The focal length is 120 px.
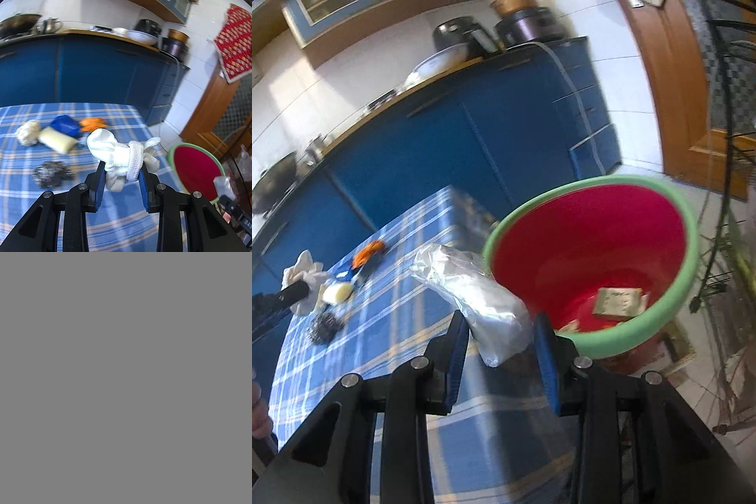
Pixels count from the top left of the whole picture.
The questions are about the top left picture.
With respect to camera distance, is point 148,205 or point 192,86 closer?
point 148,205

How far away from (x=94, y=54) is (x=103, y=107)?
0.312 meters

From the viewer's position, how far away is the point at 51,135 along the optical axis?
0.214 meters

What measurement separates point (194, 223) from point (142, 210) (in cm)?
15.2

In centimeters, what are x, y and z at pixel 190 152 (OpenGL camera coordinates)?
(25.2, -9.8, -40.6)

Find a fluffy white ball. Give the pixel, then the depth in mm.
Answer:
[28, 132], 179 mm

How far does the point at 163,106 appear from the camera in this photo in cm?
127.6

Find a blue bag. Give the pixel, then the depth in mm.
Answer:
(66,126), 237 mm

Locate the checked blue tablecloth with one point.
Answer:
[10, 174]

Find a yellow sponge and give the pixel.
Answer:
(57, 142)

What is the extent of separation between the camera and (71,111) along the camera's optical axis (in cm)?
33.2

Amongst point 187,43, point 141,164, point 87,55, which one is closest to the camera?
point 141,164

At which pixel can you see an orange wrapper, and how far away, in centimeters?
[92, 124], 25.9 centimeters

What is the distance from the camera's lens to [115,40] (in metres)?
0.494

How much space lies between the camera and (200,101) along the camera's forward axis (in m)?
1.061

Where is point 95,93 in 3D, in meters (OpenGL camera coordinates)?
(-0.169, 0.186, -0.652)

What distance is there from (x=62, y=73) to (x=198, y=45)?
1.315 meters

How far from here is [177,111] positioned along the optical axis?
4.439 ft

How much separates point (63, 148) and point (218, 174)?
0.487m

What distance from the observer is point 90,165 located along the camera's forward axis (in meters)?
0.214

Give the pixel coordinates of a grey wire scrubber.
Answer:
(52, 174)

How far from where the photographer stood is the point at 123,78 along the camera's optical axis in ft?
2.317

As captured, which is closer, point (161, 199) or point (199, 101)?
point (161, 199)
